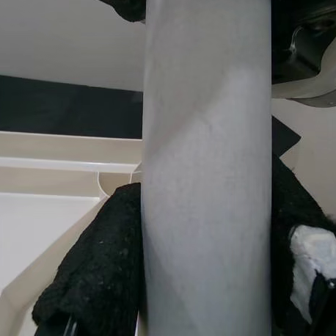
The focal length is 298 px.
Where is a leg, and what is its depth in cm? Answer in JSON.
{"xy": [207, 168], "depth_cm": 6.6}
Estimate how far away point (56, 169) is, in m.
0.293
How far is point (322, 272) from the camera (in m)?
0.055
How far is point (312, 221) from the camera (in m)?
0.063
